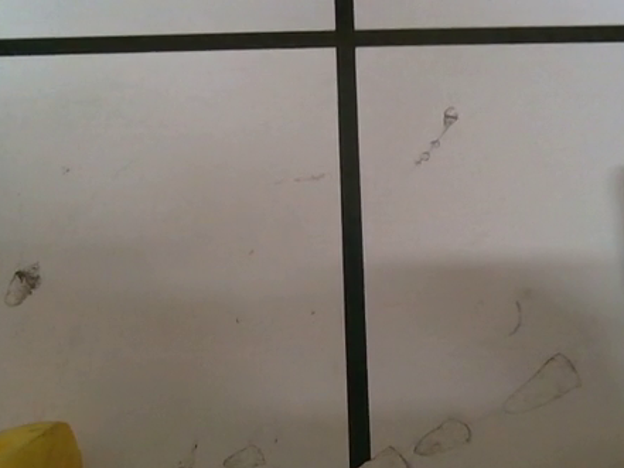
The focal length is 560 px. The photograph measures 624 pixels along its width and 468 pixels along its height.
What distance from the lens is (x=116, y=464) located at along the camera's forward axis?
101 millimetres

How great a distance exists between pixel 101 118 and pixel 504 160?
0.08 meters

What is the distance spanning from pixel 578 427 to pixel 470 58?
75 millimetres

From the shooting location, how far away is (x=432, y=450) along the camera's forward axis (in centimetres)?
9.9

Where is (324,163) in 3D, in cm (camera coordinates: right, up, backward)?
(0.3, 1.4, -11.0)

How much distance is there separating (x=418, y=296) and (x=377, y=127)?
34mm

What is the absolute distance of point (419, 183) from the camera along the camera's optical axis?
10.9cm

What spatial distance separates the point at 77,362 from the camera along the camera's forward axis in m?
0.10

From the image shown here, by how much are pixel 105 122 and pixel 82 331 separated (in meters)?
0.04

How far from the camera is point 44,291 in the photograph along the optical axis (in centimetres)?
10.8

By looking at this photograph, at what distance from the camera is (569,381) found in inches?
3.94

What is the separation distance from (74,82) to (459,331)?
9.1cm

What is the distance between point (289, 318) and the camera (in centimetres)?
10.5

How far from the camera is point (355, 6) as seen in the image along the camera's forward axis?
4.59 inches

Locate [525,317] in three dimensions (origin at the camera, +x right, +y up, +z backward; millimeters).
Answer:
(40, -16, -103)

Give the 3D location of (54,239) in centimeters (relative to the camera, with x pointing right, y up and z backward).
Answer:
(-4.9, -0.1, -11.0)

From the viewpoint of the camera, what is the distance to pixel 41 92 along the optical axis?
0.12m

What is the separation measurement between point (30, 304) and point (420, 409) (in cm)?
7.6
